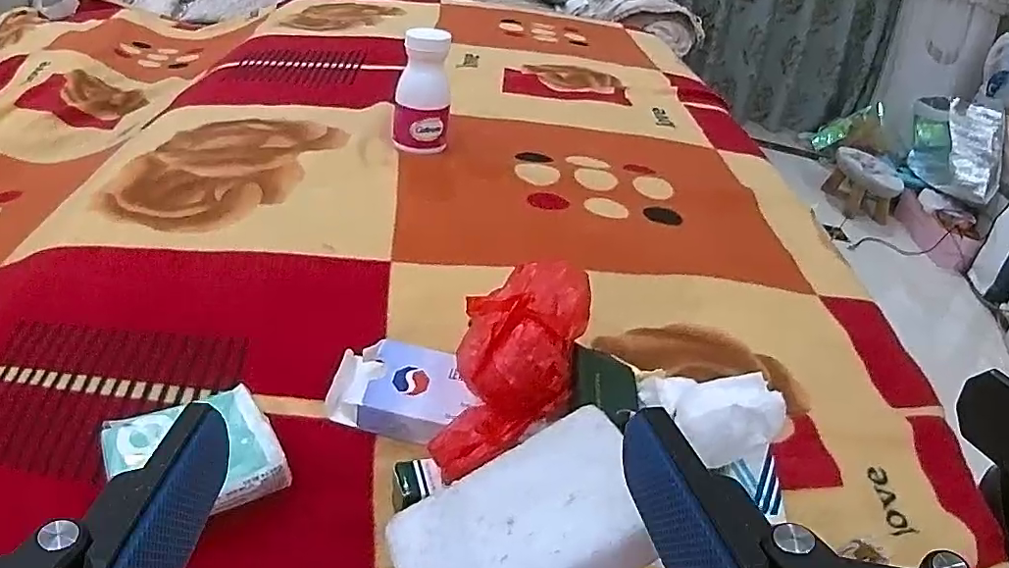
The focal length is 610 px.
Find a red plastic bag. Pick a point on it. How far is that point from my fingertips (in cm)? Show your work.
Where the fingertips would meet: at (424, 421), depth ≈ 13.1 cm
Red plastic bag: at (523, 340), depth ≈ 26.2 cm
Ahead = object depth - fingertip depth = 26.2 - 13.1 = 13.1 cm
Right of the fingertips ≈ 4.3 cm
Down from the fingertips ≈ -0.1 cm
Total distance = sqrt(ahead^2 + right^2 + down^2) = sqrt(13.1^2 + 4.3^2 + (-0.1)^2) = 13.8 cm
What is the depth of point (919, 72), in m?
1.634
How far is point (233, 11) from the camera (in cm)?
130.1
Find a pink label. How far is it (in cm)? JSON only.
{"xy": [425, 105], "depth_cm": 50.5}
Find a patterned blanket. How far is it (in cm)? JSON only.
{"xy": [199, 301], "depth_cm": 35.1}
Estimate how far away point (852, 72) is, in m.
1.928
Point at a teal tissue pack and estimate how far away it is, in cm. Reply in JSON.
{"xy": [249, 446], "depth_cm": 24.0}
